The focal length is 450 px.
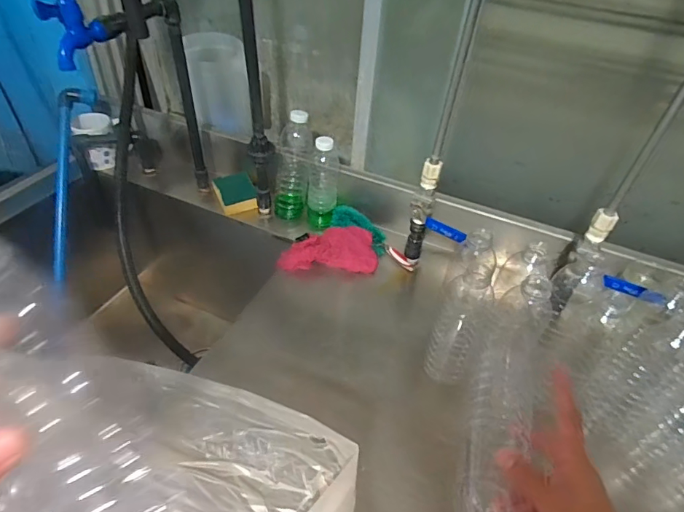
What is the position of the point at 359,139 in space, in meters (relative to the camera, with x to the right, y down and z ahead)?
(0.034, -0.233, 0.899)

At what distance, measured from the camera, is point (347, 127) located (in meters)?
0.95

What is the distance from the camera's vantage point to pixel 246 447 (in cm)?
40.7

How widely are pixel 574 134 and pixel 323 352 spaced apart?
0.66 m

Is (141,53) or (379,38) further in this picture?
(141,53)

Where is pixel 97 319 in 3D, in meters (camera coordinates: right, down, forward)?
(-0.596, 0.154, 1.079)

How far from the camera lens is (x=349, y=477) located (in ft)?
1.19

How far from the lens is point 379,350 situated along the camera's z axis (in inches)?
26.49

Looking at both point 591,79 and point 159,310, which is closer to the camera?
point 591,79

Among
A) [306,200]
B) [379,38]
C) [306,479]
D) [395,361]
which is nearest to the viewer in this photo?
[306,479]

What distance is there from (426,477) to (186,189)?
804 millimetres

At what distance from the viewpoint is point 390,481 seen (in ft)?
1.79

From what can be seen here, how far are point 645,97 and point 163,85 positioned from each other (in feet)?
3.41

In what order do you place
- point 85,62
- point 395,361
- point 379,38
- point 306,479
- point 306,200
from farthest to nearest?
point 85,62 > point 306,200 > point 379,38 > point 395,361 > point 306,479

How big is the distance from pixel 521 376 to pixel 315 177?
0.51 m

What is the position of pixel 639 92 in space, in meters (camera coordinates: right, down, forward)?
(0.530, -0.291, 0.811)

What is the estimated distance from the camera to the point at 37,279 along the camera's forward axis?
92.2 centimetres

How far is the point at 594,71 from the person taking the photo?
0.83 m

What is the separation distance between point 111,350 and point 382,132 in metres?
0.83

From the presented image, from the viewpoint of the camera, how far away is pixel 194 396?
16.74 inches

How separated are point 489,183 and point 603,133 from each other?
0.24 m

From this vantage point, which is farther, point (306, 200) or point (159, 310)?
point (159, 310)

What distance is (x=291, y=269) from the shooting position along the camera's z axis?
772mm
